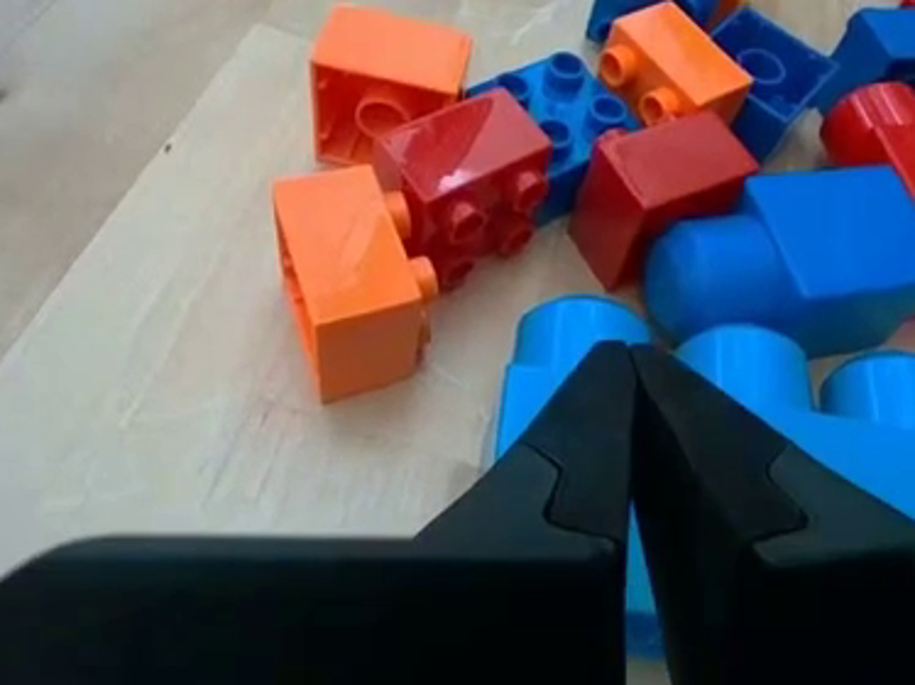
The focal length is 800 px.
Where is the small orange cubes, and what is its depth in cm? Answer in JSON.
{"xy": [355, 282], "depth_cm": 13.7}
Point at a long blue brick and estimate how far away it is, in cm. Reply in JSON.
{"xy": [867, 451], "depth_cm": 13.6}
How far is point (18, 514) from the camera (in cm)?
13.2
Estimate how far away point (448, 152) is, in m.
0.157
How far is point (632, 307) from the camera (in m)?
0.182
